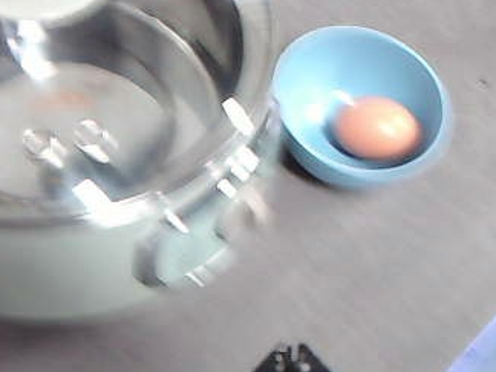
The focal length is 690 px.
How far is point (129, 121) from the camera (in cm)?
47.3
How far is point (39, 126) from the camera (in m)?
0.454
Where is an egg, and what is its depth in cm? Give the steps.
Position in the image: (375, 130)
Edges: (334, 120), (422, 138)
Size in pixels = sqrt((422 - 334)^2 + (138 - 120)^2) = 90 px
True size: about 6.2 cm
Depth = focal length * true size / size in pixels = 690 * 6.2 / 90 = 47.5 cm
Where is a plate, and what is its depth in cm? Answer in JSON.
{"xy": [319, 89], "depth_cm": 50.0}
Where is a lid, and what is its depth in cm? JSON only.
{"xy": [22, 29], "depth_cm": 32.8}
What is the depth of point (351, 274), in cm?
46.3
